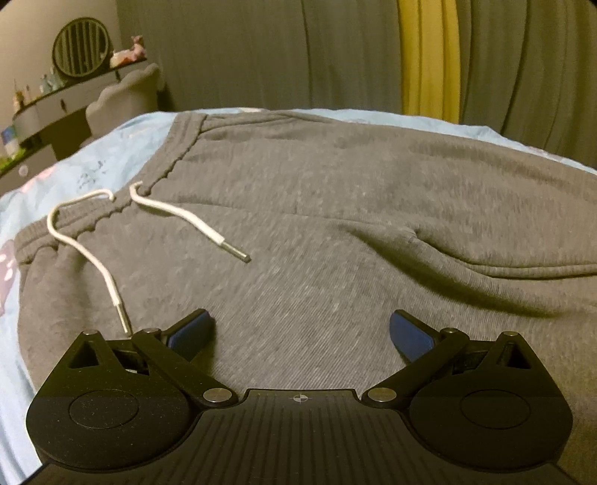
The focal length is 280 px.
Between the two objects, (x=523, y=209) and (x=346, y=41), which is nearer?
(x=523, y=209)

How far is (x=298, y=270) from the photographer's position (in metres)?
0.15

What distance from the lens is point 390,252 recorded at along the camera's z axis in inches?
5.92

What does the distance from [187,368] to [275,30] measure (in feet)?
4.68

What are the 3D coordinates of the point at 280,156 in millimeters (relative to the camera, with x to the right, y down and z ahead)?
(-21, -91, 259)

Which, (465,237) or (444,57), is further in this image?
(444,57)

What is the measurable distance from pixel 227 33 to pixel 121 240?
145.5 centimetres

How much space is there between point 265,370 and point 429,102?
1100 mm

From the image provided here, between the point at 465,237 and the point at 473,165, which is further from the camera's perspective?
the point at 473,165

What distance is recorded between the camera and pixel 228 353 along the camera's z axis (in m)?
0.11

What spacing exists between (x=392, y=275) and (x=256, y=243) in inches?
3.20

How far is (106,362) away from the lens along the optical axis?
62mm

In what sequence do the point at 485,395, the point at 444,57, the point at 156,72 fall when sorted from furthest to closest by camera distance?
the point at 156,72
the point at 444,57
the point at 485,395

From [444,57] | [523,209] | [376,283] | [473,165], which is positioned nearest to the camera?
[376,283]

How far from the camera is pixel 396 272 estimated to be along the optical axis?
0.463ft

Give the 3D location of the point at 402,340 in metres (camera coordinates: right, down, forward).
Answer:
(0.042, 0.037, 0.105)

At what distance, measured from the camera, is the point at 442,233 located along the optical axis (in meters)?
0.16

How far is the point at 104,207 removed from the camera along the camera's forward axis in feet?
0.70

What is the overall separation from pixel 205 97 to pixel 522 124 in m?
1.62

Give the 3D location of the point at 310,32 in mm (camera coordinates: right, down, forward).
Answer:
(41, -983, 968)

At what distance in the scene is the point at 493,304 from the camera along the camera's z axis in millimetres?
121

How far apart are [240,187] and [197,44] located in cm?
154.6

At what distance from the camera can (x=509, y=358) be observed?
2.82 inches
